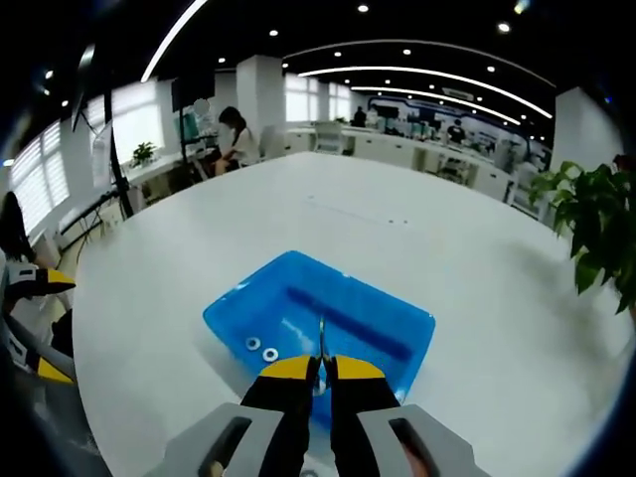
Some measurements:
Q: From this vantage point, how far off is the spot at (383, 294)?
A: about 0.18 m
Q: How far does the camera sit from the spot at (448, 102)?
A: about 3.33 m
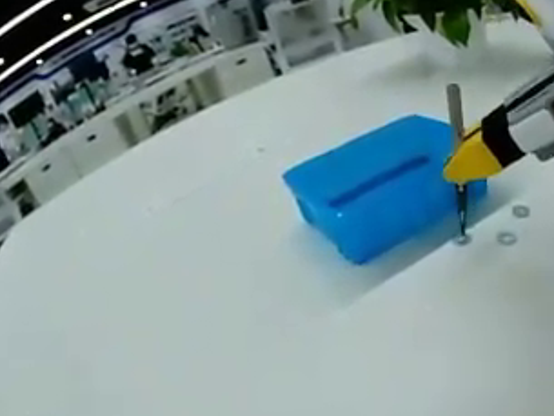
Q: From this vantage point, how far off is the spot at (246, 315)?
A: about 0.30 m
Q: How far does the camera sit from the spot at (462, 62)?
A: about 0.70 m
